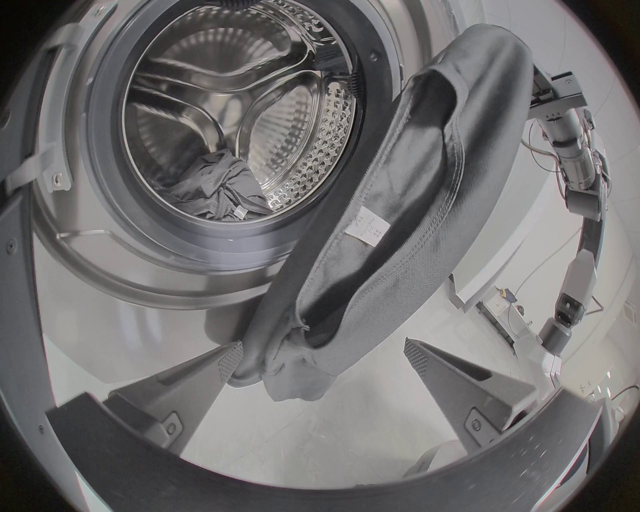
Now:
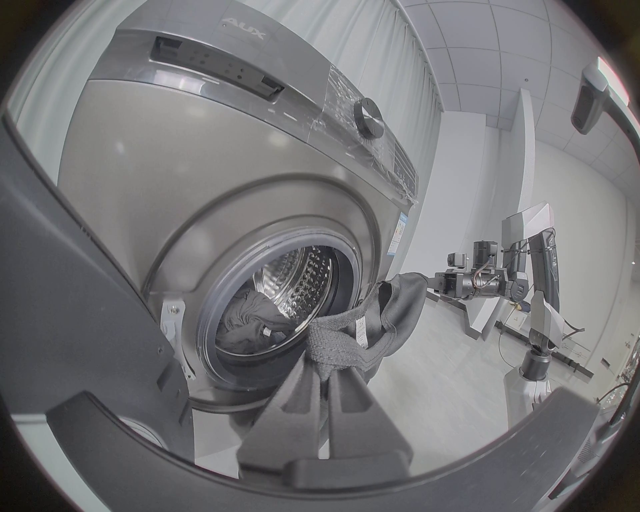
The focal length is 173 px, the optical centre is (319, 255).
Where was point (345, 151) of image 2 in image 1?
out of view
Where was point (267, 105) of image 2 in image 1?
out of view
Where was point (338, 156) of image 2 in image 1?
out of view
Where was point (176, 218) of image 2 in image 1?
out of view
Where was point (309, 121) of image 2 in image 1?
out of view
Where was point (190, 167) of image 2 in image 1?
out of view
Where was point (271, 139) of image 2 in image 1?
out of view
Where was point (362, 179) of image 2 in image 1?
out of view
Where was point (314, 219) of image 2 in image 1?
out of view
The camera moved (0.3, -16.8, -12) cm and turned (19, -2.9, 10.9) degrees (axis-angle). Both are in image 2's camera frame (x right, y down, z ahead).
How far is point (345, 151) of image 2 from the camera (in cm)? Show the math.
Same point in image 1: out of view, so can't triangulate
Depth by eye ≈ 20.1 cm
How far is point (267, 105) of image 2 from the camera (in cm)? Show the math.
Same point in image 1: out of view, so can't triangulate
Depth by eye ≈ 12.2 cm
